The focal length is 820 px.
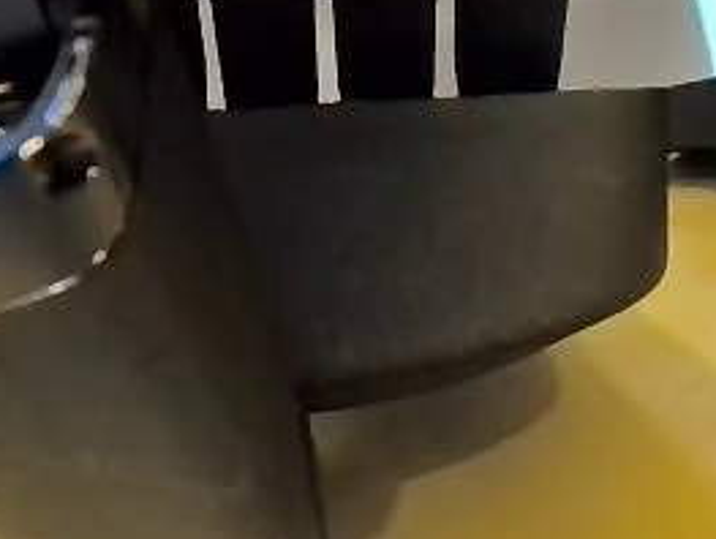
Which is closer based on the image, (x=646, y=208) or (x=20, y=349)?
(x=20, y=349)

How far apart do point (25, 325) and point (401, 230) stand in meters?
0.04

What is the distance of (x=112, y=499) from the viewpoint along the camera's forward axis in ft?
0.22

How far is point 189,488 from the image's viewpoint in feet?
0.23

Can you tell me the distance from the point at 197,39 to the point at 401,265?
32 millimetres

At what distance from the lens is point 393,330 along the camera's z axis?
0.08 meters

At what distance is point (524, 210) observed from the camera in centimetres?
8.8

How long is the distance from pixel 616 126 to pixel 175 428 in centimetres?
5.8

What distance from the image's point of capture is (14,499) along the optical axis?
6.7 cm

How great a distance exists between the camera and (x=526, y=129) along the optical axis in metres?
0.09

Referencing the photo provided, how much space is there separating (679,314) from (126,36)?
0.13 metres

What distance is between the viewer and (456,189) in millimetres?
85

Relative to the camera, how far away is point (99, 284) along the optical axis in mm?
57

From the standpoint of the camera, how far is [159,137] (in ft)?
0.20

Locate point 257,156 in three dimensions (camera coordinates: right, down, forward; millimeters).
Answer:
(-10, -11, 79)

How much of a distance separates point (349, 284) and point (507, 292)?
0.02 meters

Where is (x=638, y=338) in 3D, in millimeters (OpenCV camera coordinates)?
(49, 12, 151)

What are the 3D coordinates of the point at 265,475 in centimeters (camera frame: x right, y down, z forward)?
(-0.8, 1.8, 7.4)
